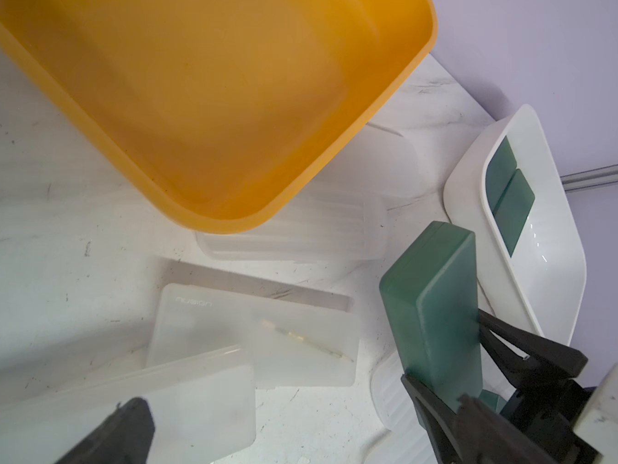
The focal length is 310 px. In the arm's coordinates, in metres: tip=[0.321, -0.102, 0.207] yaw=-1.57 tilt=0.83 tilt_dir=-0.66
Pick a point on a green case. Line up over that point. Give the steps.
Green case: pixel (428, 285)
Where the gripper would land: (182, 342)
Offset right in the picture ≈ 0.110 m
Offset up in the picture ≈ 0.038 m
Picture right, in the arm's axes = (cos(yaw), sin(yaw)) = (cos(-1.57), sin(-1.57)) = (0.001, -1.000)
Picture up, in the arm's axes = (-sin(yaw), cos(yaw)) = (1.000, 0.001)
Move = offset right * picture right + offset up * picture up = 0.110 * (0.001, -1.000) + 0.038 * (1.000, 0.001) = (0.038, -0.110) m
Goal = tip + move = (0.321, -0.102) + (0.038, -0.110) = (0.359, -0.212) m
Distance to move = sqrt(0.038^2 + (-0.110)^2) = 0.116 m
Lined up before the move (within 0.02 m)? 0.116 >= 0.02, so no
